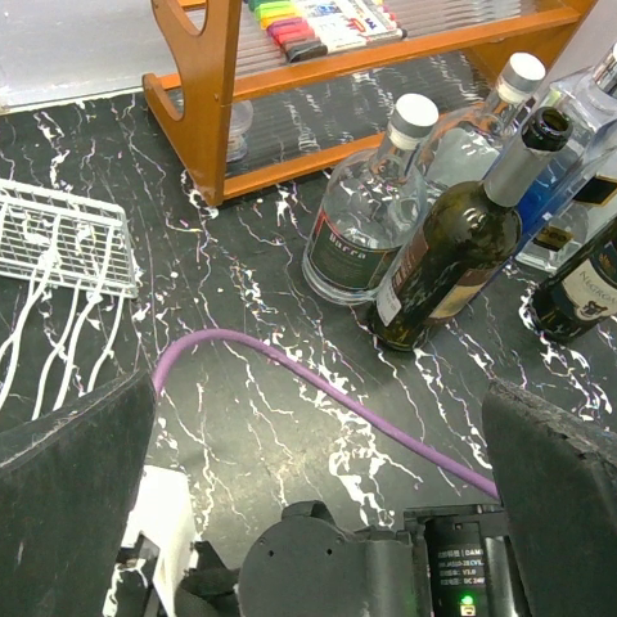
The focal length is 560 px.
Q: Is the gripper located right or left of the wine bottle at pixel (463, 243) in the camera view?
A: left
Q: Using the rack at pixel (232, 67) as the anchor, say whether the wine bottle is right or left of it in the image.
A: right
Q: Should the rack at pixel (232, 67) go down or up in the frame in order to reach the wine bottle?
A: down
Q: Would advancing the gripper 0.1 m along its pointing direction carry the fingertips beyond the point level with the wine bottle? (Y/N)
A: N.
